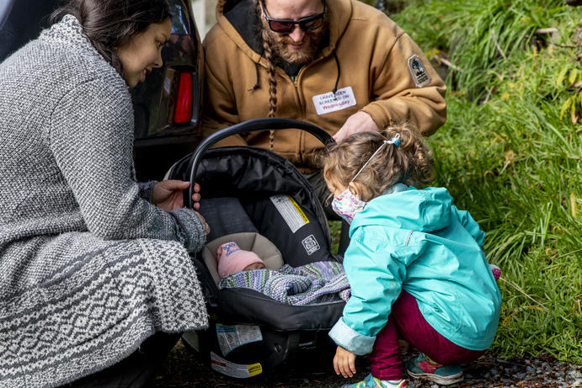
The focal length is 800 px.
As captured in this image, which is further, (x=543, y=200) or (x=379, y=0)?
(x=379, y=0)

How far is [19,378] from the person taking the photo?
8.01ft

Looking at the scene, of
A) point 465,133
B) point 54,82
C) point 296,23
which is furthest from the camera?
point 465,133

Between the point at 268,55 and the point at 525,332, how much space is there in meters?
1.61

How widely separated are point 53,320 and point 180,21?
1.25 meters

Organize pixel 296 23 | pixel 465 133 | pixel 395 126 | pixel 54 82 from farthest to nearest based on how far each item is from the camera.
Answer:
pixel 465 133 > pixel 296 23 > pixel 395 126 > pixel 54 82

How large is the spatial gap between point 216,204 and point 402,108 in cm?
95

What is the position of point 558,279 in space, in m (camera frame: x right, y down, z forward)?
(1.12, 0.36, 3.45)

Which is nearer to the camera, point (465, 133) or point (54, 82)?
point (54, 82)

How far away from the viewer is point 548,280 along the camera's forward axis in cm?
348

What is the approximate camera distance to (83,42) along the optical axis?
245cm

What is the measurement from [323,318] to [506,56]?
3125 millimetres

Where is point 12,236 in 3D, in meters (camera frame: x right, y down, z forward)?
(-0.83, 0.13, 2.36)

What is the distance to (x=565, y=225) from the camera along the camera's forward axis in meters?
3.67

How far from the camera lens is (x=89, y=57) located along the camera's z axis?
2420 millimetres

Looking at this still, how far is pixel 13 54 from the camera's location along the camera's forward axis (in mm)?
2520

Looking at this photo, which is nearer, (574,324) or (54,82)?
(54,82)

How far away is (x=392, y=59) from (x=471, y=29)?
179cm

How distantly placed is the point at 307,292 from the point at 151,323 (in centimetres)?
69

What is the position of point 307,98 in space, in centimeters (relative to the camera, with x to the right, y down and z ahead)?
(7, -44, 369)

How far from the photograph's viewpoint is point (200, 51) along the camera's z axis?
3182mm

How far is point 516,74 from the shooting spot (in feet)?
16.0

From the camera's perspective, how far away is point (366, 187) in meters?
2.68
